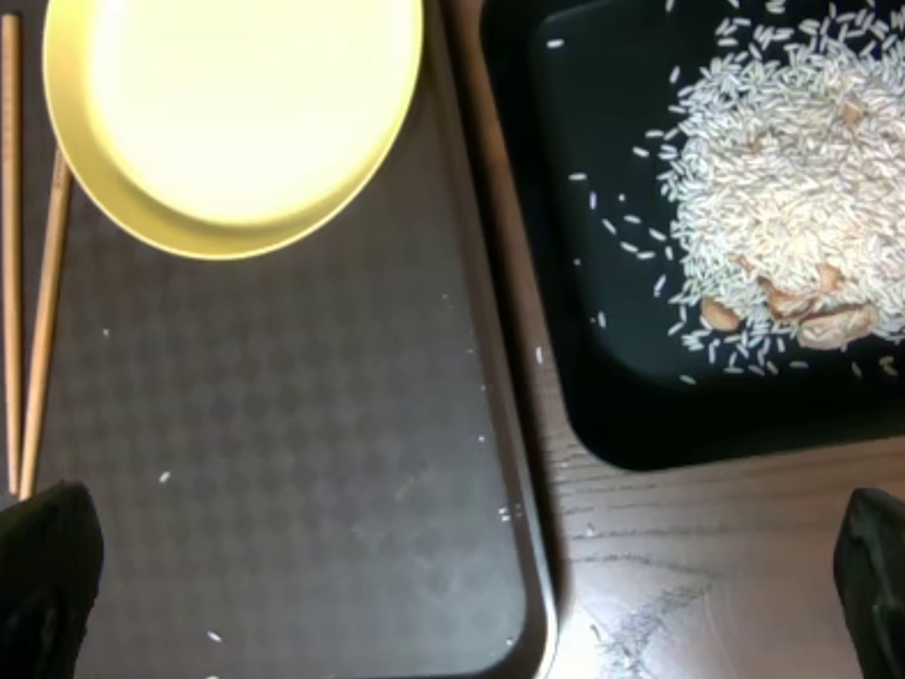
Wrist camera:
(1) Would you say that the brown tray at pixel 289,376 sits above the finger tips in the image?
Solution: Yes.
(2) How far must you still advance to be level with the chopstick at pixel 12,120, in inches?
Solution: ~11.7 inches.
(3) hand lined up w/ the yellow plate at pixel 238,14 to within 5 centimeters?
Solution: No.
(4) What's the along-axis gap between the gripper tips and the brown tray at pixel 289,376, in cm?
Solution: ~21.6 centimeters.
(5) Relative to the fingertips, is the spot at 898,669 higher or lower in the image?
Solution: Lower.
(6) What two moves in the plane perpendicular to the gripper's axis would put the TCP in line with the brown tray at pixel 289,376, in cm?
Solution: Left 7.8 centimeters, down 10.8 centimeters.
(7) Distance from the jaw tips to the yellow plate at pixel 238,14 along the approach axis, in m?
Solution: ~0.283 meters.
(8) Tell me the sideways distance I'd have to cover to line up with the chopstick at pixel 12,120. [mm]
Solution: Left 225 millimeters.
